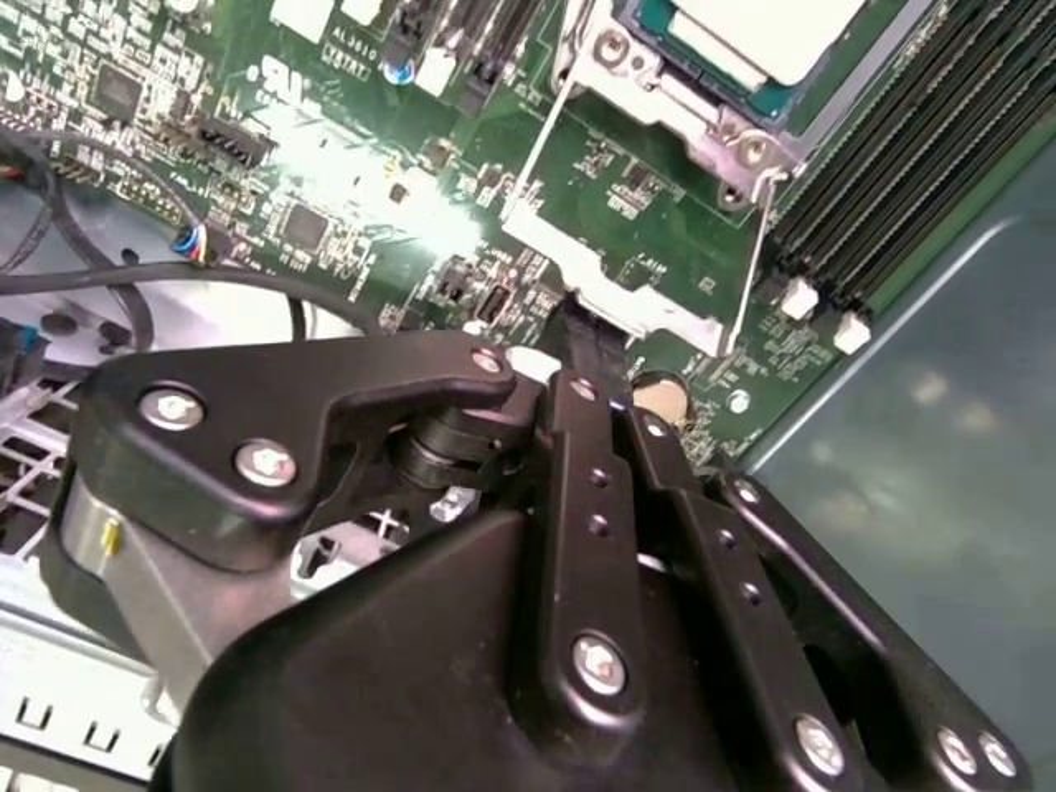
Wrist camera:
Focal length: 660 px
The chip @ (119, 91) appears at a camera distance of 7 in.
